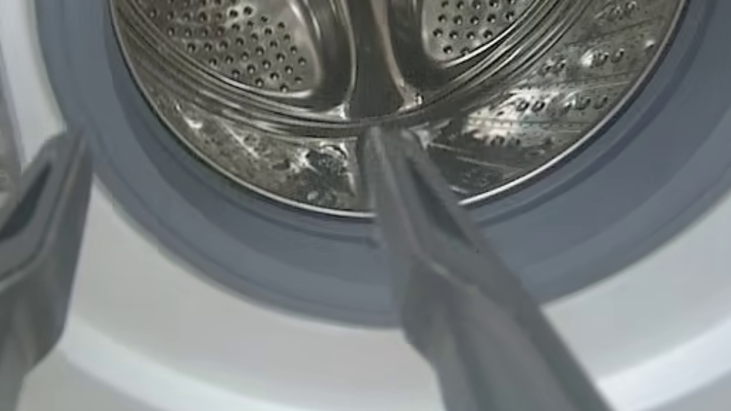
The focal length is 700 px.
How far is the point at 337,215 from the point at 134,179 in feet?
0.50

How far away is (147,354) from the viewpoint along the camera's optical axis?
41.0 cm

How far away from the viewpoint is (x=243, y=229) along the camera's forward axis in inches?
15.36

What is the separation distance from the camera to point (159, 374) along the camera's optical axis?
1.355ft

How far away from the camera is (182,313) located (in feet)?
1.30

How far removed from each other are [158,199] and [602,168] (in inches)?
9.77

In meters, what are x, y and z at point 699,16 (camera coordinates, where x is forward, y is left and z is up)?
(0.383, -0.169, 0.098)

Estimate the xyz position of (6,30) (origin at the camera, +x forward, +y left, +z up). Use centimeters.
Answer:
(28.7, 16.0, 7.7)

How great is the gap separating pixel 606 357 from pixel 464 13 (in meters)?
0.41

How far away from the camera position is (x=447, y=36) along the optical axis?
74.8 cm

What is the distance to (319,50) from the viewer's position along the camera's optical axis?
734mm

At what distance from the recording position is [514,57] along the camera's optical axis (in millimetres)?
756

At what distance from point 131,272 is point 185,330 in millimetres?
51

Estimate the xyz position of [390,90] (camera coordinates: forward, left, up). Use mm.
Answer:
(773, -26, 125)

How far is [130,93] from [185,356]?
165 mm

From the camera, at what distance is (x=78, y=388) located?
1.289 ft

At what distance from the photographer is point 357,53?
29.25 inches
